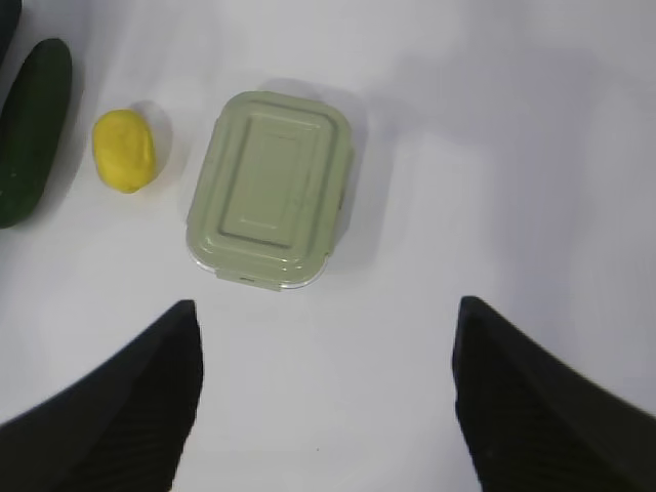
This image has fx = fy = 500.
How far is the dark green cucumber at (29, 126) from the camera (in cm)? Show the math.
True size: about 16.8 cm
Opposite edges: (3, 227), (53, 39)
Size in the image = sqrt((53 - 3)^2 + (227 - 39)^2) = 195 px
Depth = focal length * true size / size in the image = 500 * 16.8 / 195 = 43.1 cm
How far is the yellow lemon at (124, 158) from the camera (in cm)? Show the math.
True size: about 6.6 cm
Opposite edges: (124, 110), (124, 192)
Size in the image = 192 - 110 = 82 px
Depth = focal length * true size / size in the image = 500 * 6.6 / 82 = 40.2 cm
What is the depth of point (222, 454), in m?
0.370
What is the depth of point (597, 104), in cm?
43.7
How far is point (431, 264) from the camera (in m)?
0.402
